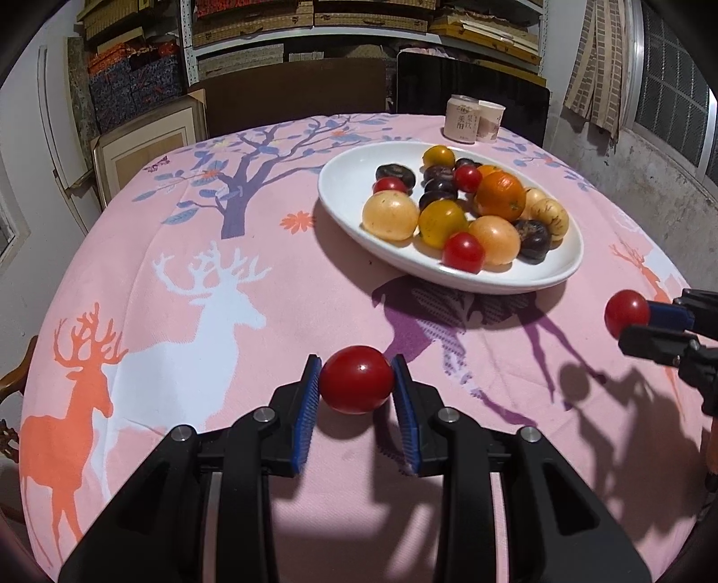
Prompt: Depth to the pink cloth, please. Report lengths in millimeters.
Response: 158 mm

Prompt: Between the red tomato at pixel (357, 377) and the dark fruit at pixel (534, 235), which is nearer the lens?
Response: the red tomato

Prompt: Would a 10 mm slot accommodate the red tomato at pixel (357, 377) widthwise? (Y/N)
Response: N

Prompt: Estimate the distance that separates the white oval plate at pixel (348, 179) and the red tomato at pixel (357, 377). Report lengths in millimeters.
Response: 211 mm

